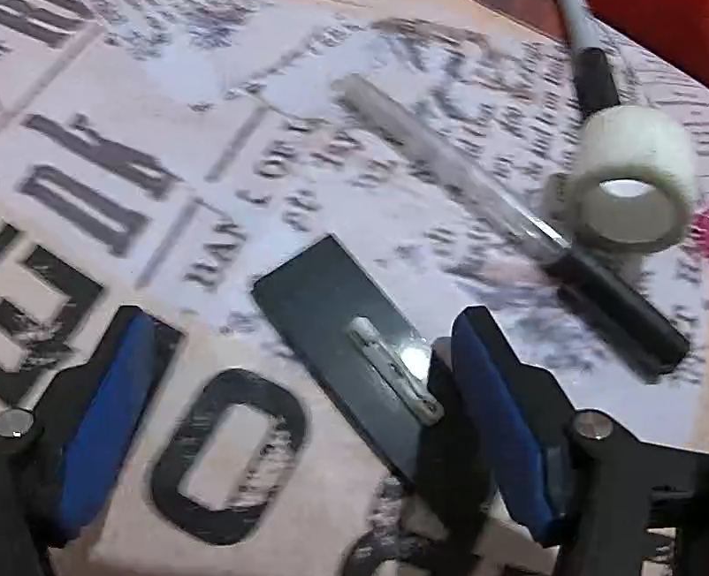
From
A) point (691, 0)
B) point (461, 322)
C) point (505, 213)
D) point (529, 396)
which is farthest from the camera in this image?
point (691, 0)

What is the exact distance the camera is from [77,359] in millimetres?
113

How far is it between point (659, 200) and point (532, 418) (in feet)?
0.253

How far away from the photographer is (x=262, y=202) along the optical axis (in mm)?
134

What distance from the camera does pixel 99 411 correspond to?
82 mm

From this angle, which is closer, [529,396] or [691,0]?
[529,396]

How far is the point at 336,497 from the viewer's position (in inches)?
4.32

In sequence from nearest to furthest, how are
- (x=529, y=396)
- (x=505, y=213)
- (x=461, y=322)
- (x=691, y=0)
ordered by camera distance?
(x=529, y=396) < (x=461, y=322) < (x=505, y=213) < (x=691, y=0)

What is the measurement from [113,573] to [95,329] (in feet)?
0.187

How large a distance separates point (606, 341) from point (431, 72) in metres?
0.095

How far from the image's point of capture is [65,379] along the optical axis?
0.278 ft

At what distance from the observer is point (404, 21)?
167 mm

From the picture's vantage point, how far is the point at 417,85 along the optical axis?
0.511 ft

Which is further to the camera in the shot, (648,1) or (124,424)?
(648,1)

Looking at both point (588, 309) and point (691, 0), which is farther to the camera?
point (691, 0)

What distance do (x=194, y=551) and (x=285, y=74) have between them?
13.1 cm

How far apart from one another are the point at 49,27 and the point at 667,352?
21.8cm

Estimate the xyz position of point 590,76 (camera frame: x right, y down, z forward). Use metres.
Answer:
(0.081, -0.067, 0.160)

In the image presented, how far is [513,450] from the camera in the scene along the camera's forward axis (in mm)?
85

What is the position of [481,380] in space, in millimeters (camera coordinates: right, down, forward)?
(24, 18, 101)

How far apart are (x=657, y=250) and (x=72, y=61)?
0.606 ft

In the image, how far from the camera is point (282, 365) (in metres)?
0.119

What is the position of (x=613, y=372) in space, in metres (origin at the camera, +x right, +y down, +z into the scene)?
(0.066, 0.024, 0.127)
